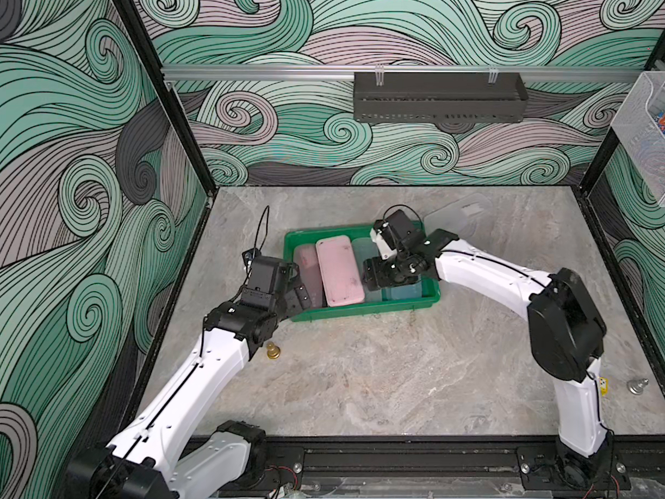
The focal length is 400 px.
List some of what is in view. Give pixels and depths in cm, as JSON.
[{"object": "small silver weight", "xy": [634, 386], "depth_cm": 83.1}]
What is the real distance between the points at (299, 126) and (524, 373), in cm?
84.9
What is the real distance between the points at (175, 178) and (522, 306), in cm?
96.3
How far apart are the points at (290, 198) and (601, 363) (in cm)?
92.4
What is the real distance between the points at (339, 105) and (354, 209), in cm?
30.5
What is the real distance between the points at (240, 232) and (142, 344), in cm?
36.2
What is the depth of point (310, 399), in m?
0.84
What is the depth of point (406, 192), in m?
1.23
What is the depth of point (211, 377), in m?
0.49
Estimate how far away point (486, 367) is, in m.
0.88
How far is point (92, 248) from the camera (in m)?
0.77
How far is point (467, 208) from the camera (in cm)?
116.1
